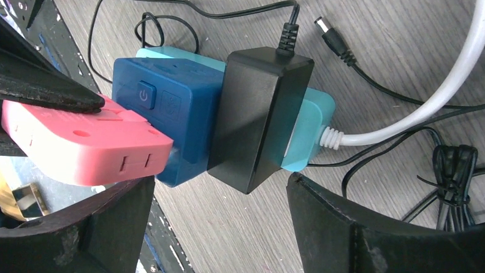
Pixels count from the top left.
Is the blue socket block positioned less than 0.75 inches from the arm's fingertips? Yes or no? no
camera to the teal power strip distance pls
Give it in inches. Round it. 6
How far is the teal power strip displaced sideways from the gripper fingers? Give it in inches. Round it. right: 2
Left or right of the gripper: the black power adapter? right
